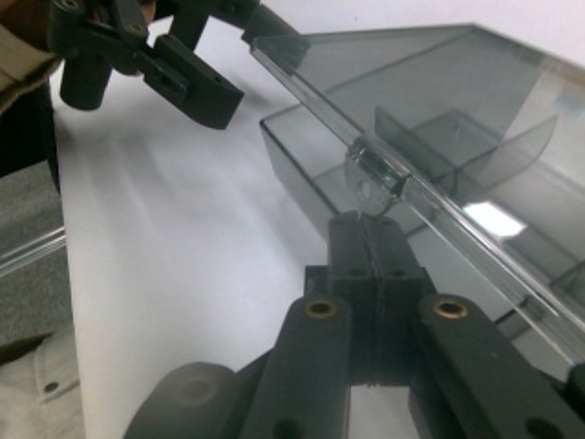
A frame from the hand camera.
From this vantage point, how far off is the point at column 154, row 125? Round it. Maybe 28cm.
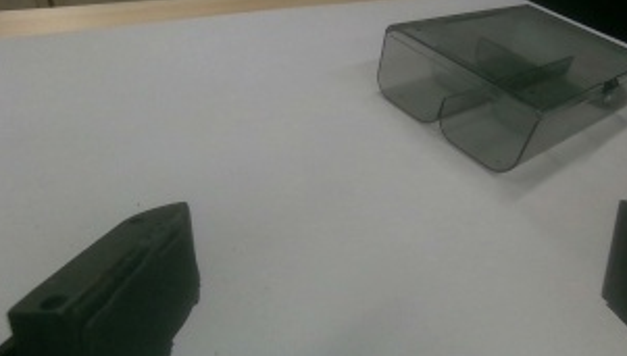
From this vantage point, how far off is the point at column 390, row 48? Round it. Maybe 30cm.
